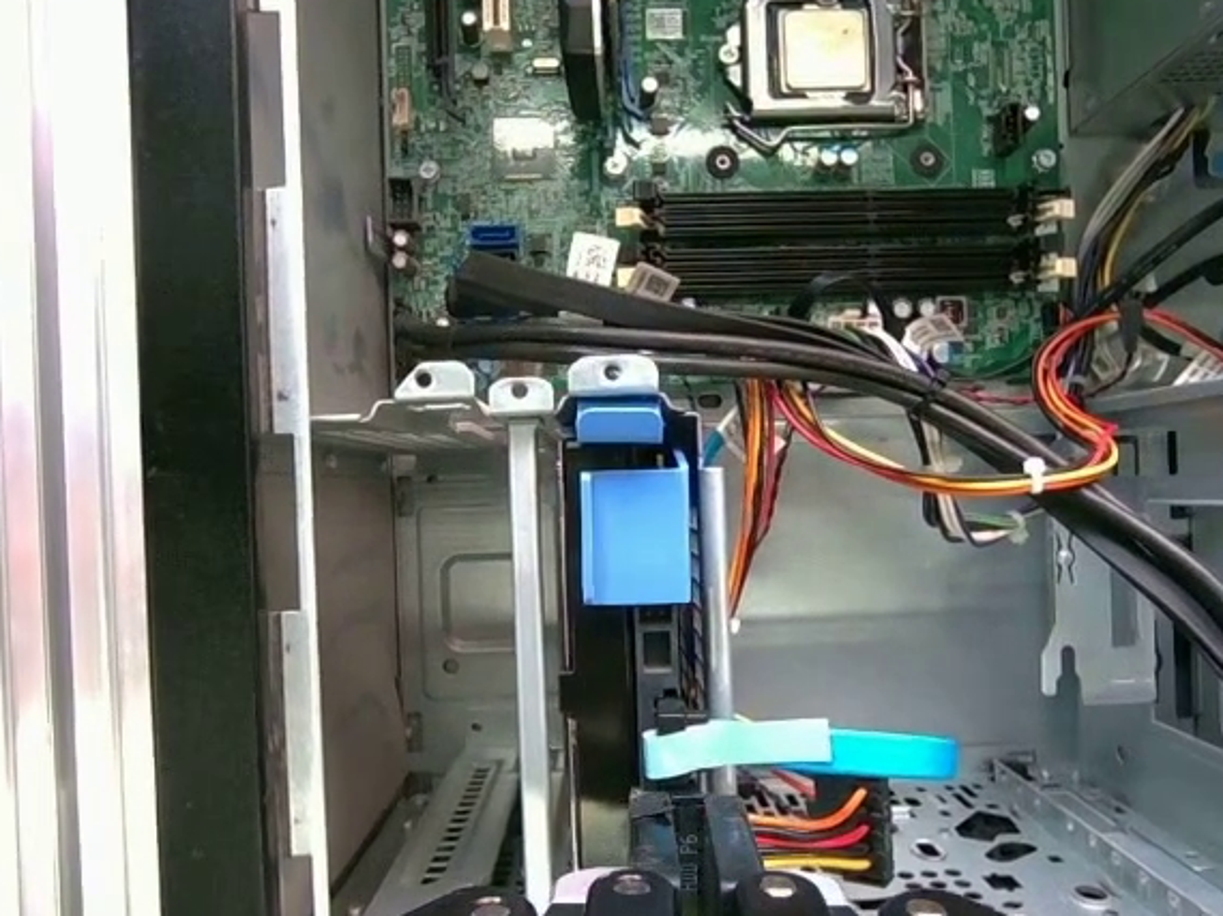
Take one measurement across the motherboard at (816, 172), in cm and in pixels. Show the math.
True span: about 24.6 cm
Edge pixels: (389, 172), (1061, 172)
Span in pixels = 1061 - 389 = 672 px
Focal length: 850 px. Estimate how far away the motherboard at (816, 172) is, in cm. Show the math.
Distance from the camera = focal length * true span / span in pixels = 850 * 24.6 / 672 = 31.1 cm
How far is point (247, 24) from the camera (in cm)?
15.0
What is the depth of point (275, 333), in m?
0.153
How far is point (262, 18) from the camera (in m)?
0.151
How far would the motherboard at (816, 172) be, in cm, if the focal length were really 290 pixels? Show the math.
Distance from the camera = focal length * true span / span in pixels = 290 * 24.6 / 672 = 10.6 cm
